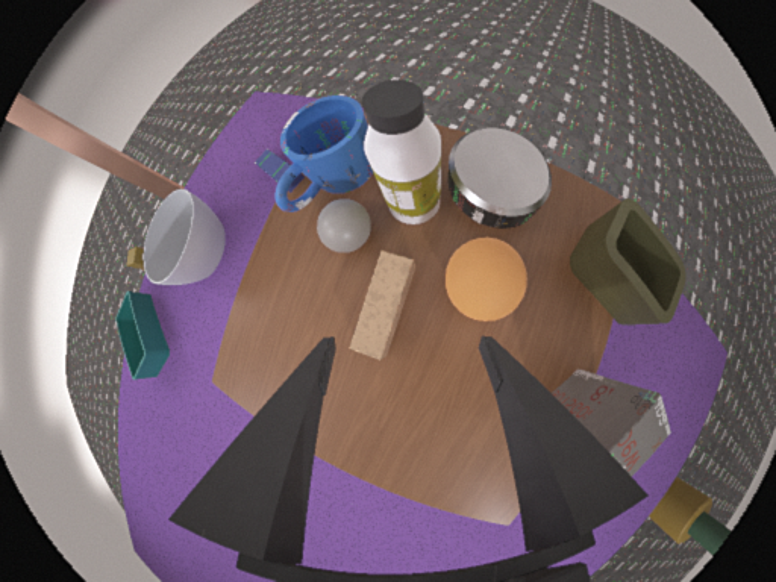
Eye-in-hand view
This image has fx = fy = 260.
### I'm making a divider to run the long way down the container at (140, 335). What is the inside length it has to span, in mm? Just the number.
102

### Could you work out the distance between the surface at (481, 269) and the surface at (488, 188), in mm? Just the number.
69

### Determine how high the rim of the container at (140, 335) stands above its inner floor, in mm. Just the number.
38

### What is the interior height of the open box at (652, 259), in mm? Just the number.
48

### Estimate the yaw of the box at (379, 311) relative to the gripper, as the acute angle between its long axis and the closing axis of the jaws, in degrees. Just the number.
72

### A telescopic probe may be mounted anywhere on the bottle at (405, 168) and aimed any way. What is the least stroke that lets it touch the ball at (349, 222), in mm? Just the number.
17

